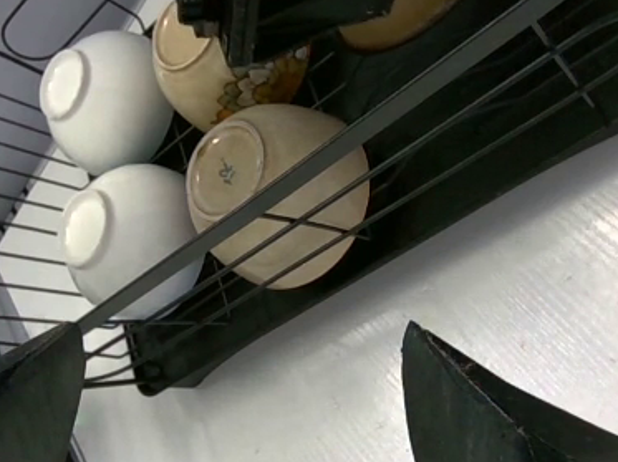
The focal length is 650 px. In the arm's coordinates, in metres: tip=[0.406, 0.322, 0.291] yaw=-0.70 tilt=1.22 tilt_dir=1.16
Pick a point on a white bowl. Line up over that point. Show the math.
White bowl: at (108, 113)
Where the gripper would land: (567, 384)
Gap right in the image ≈ -0.273 m
Gap up in the image ≈ 0.203 m
Image right, in the arm's axes = (cos(yaw), sin(yaw)) = (cos(-0.70), sin(-0.70)) = (0.765, -0.644)
Image up, in the arm's axes = (-sin(yaw), cos(yaw)) = (0.644, 0.765)
Move = gap right × image right + gap up × image up = -0.273 × (0.765, -0.644) + 0.203 × (0.644, 0.765) = (-0.078, 0.331) m
New position = tip + move = (0.406, 0.322) + (-0.078, 0.331) = (0.328, 0.653) m
Length of the move = √((-0.078)² + 0.331²) = 0.340 m
Already lined up (within 0.02 m)? 0.340 ≥ 0.02, so no
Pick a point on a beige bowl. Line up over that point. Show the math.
Beige bowl: at (207, 90)
Where the gripper would land: (567, 384)
Gap right in the image ≈ -0.173 m
Gap up in the image ≈ 0.189 m
Image right, in the arm's axes = (cos(yaw), sin(yaw)) = (cos(-0.70), sin(-0.70)) = (0.765, -0.644)
Image up, in the arm's axes = (-sin(yaw), cos(yaw)) = (0.644, 0.765)
Move = gap right × image right + gap up × image up = -0.173 × (0.765, -0.644) + 0.189 × (0.644, 0.765) = (-0.011, 0.256) m
New position = tip + move = (0.406, 0.322) + (-0.011, 0.256) = (0.395, 0.578) m
Length of the move = √((-0.011)² + 0.256²) = 0.256 m
Already lined up (within 0.02 m)? 0.256 ≥ 0.02, so no
